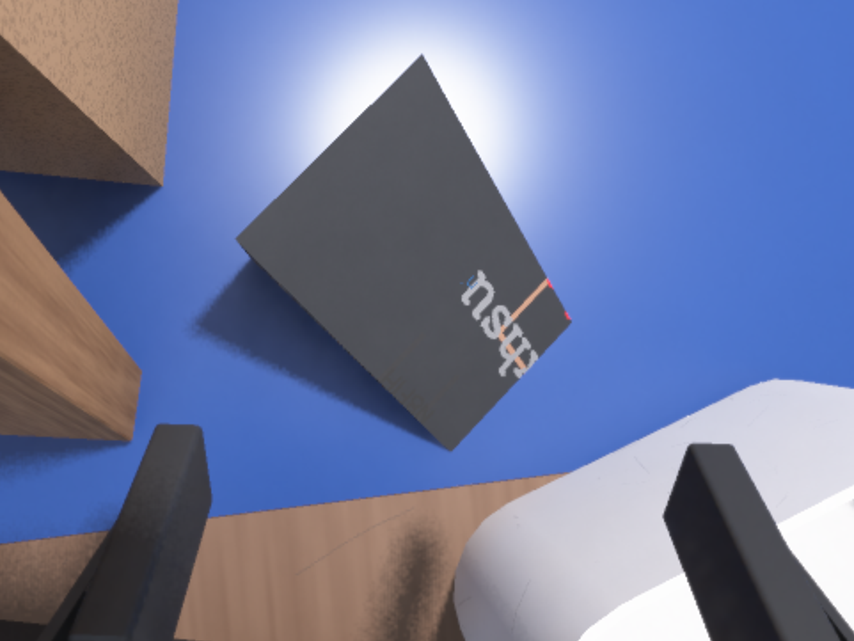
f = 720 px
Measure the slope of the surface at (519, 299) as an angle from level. 38°
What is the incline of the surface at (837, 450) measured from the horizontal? 90°
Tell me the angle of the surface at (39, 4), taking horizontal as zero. 90°
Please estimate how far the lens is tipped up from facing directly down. 11°
